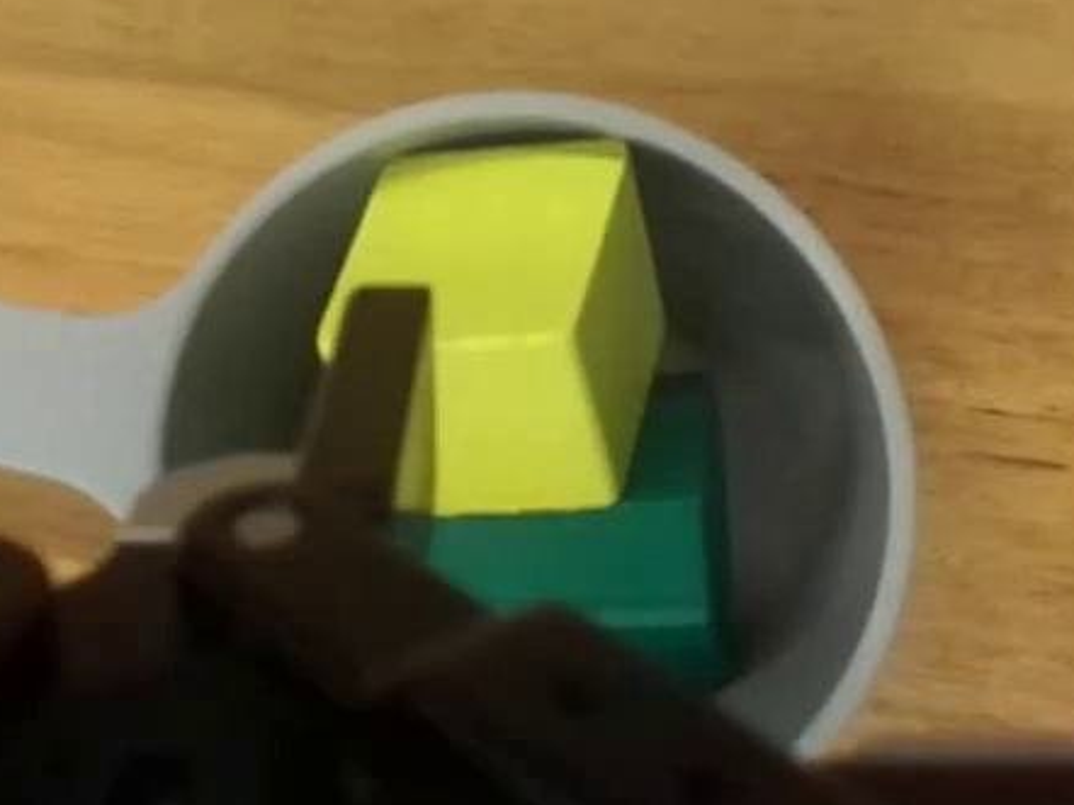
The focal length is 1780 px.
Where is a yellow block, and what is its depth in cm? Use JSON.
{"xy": [496, 224], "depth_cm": 19.9}
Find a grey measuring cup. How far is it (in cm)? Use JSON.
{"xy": [139, 395], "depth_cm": 20.3}
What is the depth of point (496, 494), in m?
0.211
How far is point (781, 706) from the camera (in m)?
0.206
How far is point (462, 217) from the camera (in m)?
0.201
